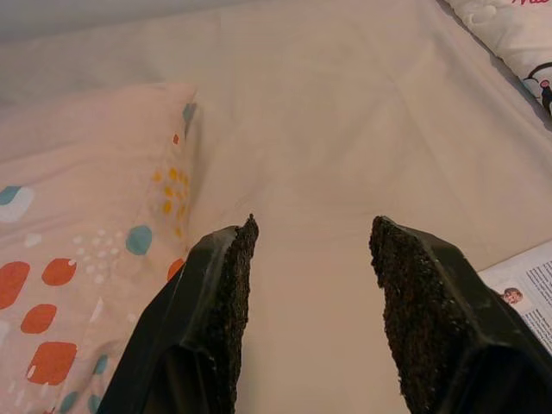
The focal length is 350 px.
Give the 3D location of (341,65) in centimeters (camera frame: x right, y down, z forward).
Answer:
(11.7, -24.8, 62.0)

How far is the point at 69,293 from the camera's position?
267mm

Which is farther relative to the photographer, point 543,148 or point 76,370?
point 543,148

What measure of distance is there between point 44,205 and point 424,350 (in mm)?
325

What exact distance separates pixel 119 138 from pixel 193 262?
0.348m

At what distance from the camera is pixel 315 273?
15.78 inches

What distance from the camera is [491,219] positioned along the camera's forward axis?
41.0 cm

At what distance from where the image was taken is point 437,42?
2.024ft

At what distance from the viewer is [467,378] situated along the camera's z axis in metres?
0.060

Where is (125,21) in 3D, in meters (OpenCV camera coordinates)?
(-0.364, -0.440, 0.833)

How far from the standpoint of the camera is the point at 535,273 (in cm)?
34.8

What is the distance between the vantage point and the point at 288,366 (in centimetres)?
34.8

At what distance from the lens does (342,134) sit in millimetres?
522

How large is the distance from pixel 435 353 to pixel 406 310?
1.5 centimetres

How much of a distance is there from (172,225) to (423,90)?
1.449 feet

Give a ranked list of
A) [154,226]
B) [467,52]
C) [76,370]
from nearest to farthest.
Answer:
[76,370] < [154,226] < [467,52]

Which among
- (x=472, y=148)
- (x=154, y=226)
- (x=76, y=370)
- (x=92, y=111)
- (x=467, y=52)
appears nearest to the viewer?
(x=76, y=370)

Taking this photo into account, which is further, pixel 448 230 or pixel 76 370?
pixel 448 230

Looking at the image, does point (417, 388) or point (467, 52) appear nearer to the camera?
point (417, 388)

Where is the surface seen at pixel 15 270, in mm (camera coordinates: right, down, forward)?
(-202, 51, 268)

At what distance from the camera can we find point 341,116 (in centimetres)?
54.5

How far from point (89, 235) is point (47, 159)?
0.104 m

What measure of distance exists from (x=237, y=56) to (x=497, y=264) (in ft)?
1.862
